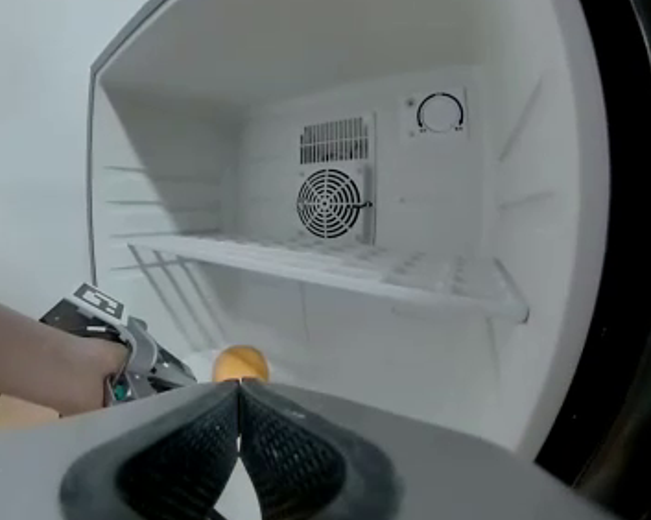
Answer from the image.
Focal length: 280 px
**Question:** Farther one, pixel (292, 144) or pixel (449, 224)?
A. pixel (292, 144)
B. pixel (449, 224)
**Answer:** A

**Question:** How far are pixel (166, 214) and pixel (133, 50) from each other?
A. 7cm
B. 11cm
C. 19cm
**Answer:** C

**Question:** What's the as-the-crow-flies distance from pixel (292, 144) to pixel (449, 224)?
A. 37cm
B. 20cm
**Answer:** B

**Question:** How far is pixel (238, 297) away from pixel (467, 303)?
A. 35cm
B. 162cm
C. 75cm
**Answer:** A

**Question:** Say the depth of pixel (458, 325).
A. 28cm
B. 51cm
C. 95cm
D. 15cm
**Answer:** A

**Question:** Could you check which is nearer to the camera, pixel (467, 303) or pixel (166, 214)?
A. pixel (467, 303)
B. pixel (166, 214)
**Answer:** A

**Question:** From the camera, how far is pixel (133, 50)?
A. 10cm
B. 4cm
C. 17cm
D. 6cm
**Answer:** C

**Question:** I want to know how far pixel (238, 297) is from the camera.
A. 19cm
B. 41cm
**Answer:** B

